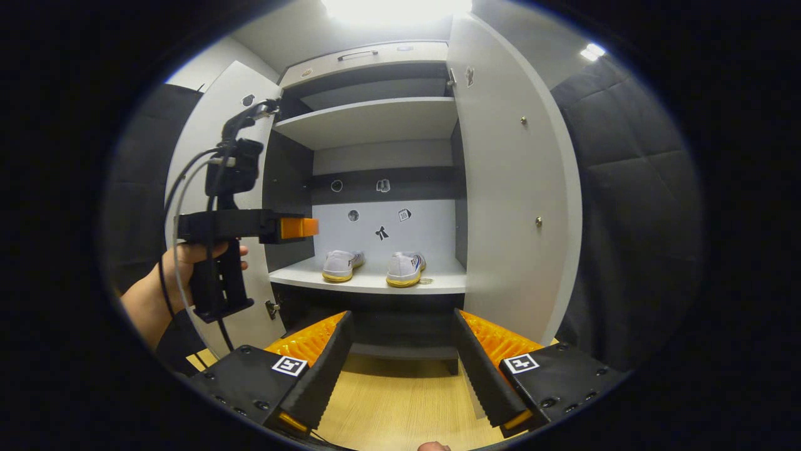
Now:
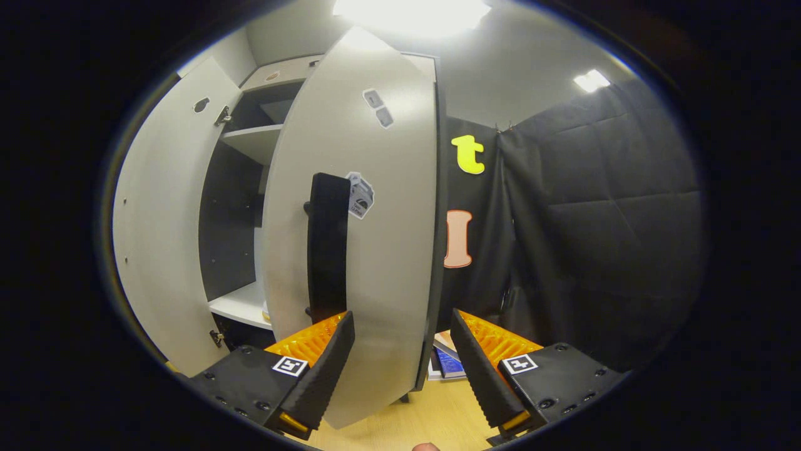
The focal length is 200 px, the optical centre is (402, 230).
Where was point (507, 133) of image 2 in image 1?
hidden
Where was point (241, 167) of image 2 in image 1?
[295, 152]
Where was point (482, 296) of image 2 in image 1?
hidden
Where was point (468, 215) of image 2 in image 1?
hidden
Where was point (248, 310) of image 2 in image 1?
[310, 275]
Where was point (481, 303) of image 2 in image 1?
hidden
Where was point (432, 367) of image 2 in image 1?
hidden
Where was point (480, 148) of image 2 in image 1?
hidden
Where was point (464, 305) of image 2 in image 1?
hidden
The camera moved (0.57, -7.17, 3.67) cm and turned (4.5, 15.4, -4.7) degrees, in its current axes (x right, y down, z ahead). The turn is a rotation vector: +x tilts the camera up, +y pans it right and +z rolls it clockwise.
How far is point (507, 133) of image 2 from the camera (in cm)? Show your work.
Match in image 1: hidden, so can't triangulate
Depth by eye ≈ 99.3 cm
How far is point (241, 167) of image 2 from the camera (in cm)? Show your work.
Match in image 1: (295, 152)
Lens distortion: too large to triangulate
Depth by eye ≈ 39.8 cm
